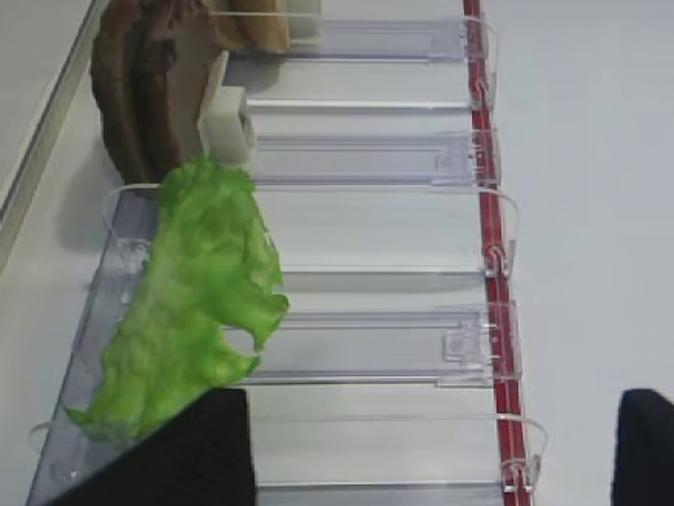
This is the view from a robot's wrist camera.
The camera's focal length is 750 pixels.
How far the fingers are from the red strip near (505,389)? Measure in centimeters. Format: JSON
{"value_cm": 19.9}

